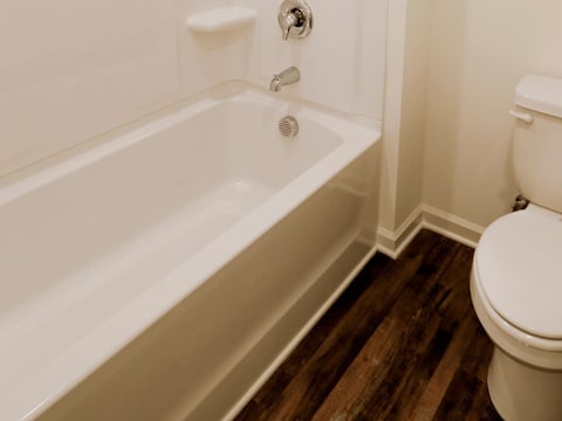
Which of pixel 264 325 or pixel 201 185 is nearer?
pixel 264 325

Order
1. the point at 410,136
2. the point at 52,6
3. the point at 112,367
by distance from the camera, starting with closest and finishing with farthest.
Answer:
1. the point at 112,367
2. the point at 52,6
3. the point at 410,136

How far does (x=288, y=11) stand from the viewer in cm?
204

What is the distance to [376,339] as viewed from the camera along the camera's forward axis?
1923 mm

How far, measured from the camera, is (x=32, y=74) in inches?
67.6

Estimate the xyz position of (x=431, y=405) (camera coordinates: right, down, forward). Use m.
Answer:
(0.42, 0.55, 1.71)

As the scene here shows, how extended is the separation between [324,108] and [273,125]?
23 cm

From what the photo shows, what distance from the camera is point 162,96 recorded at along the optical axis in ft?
6.94

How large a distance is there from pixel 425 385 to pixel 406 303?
1.16ft

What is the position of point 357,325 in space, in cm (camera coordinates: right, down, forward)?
(25, 38, 198)

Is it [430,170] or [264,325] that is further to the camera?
[430,170]

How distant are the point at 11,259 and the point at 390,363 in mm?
1151

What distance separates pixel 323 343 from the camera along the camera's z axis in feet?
6.29

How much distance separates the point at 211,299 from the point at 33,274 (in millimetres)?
683

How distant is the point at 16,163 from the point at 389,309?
124cm

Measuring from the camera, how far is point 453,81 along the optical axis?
2.06m

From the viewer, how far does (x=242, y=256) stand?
4.94 ft

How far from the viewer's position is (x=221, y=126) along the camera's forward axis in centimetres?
233

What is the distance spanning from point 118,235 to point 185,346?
74cm

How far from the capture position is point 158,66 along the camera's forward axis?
2.05 m

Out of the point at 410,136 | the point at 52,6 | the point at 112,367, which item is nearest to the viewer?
the point at 112,367

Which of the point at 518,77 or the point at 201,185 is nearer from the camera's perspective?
the point at 518,77

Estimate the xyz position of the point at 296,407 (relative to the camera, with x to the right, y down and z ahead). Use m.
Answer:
(0.04, 0.56, 1.72)
